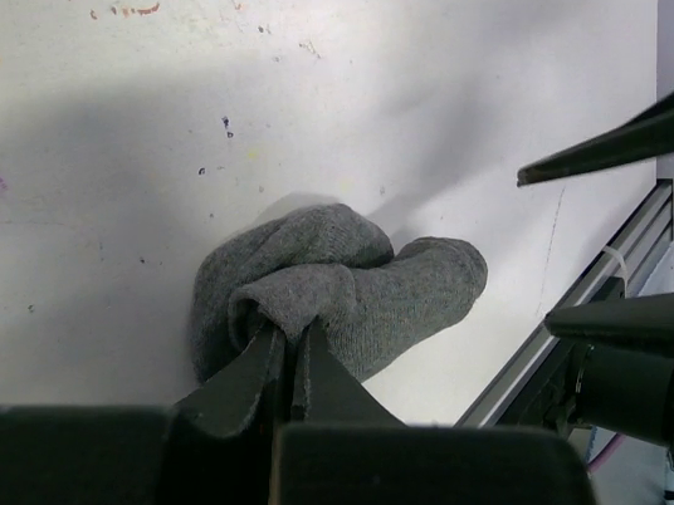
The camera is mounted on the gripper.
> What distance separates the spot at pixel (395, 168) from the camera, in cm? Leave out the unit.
20.5
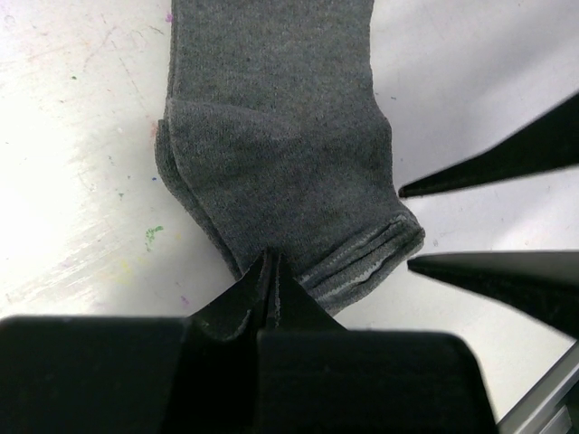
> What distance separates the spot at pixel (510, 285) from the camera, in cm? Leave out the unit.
9.4
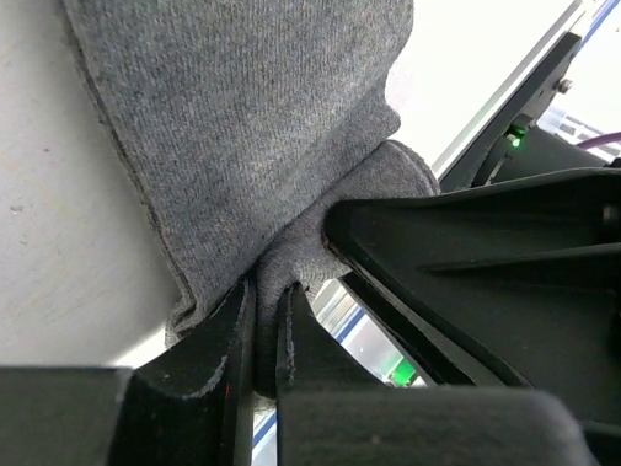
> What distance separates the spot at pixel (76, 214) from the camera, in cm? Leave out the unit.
8.7
